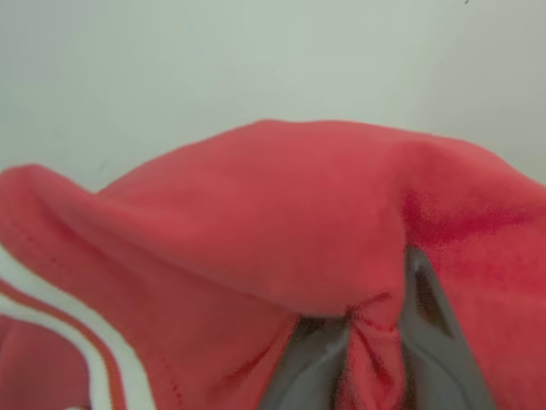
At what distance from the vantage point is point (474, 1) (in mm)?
600

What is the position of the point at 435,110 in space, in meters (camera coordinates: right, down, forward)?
(0.225, -0.132, 0.669)

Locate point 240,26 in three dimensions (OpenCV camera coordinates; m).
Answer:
(-0.027, -0.167, 0.495)

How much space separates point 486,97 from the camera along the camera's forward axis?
0.699 m

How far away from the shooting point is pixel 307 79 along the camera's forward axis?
55.7 centimetres

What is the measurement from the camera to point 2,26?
41.5 cm

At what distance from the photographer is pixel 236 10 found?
19.11 inches

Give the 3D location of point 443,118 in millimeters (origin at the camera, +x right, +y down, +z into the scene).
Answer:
(243, -125, 685)

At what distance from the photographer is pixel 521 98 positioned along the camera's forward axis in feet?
2.410

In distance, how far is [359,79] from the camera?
58.8cm

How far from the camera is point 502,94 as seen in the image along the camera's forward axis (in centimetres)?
71.0

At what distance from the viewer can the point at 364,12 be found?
0.543m
